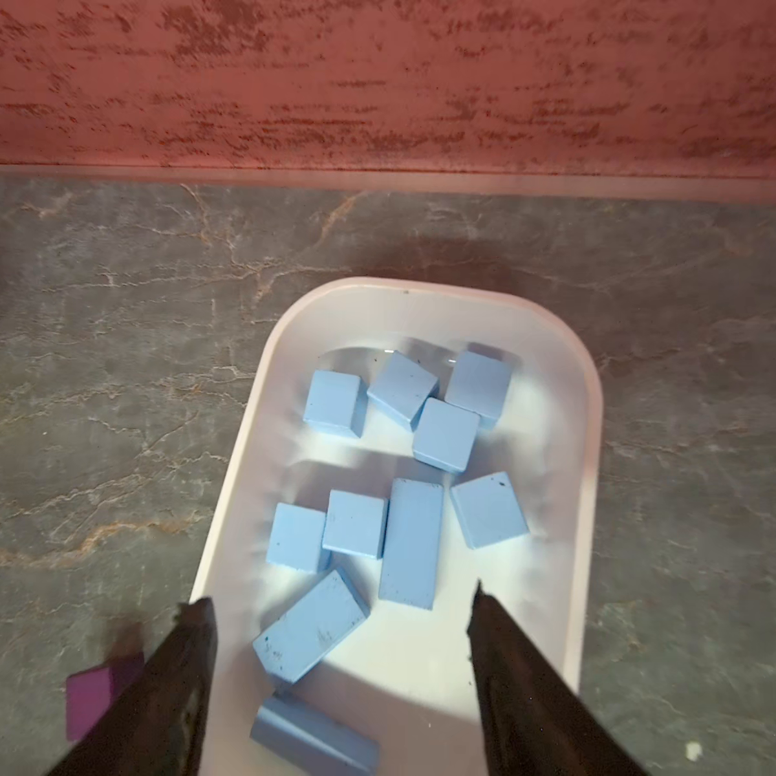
The TCP must translate sideways to align with the white tray at (593, 431), by 10.9cm to the right.
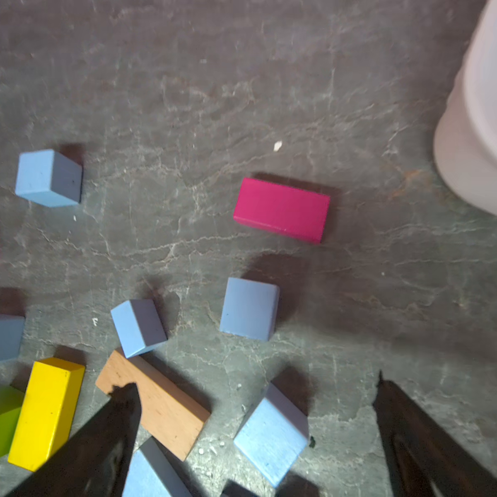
The TCP must translate sideways to align with the blue cube at (271, 434), by 0.8cm to the right.
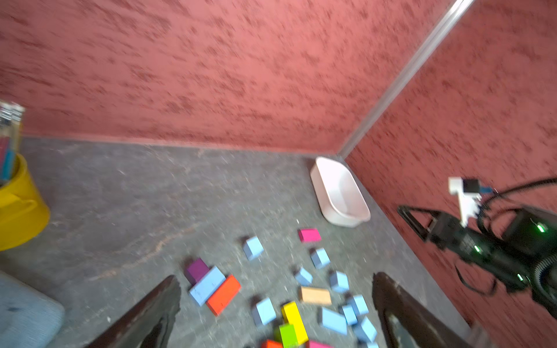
The TCP must translate sideways to align with the purple block at (196, 269), by 14.4cm to the left.
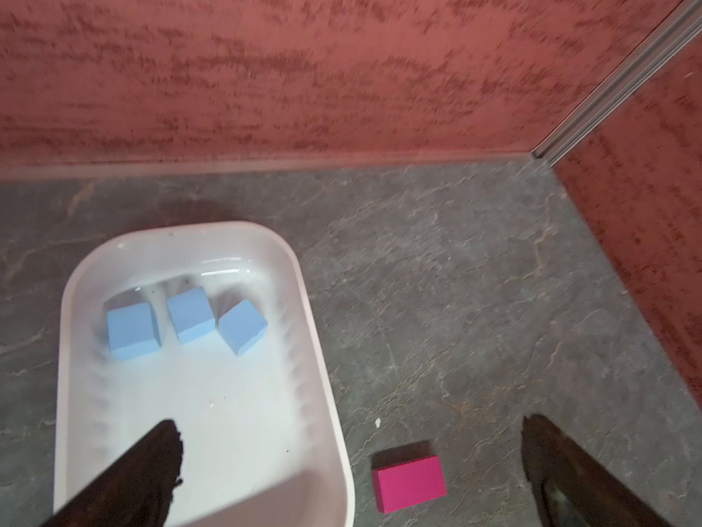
The TCP must translate sideways to align with the white tray at (205, 228), by 12.1cm to the left.
